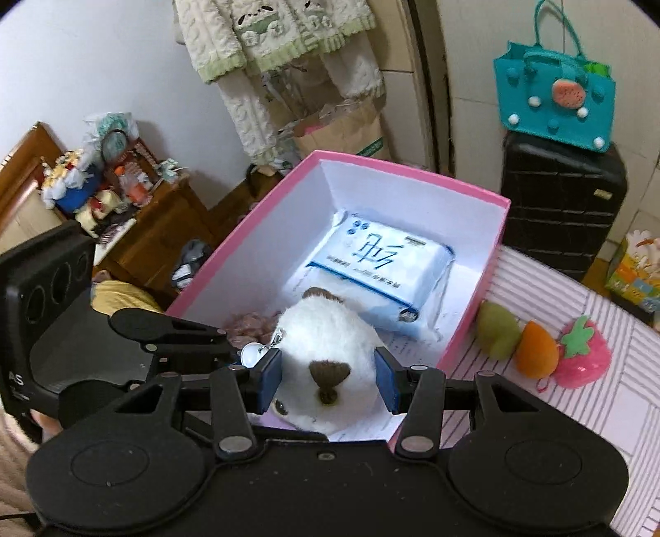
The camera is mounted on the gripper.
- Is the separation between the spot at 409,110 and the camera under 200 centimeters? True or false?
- True
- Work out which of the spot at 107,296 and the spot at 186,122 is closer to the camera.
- The spot at 107,296
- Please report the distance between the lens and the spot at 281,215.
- 29.7 centimeters
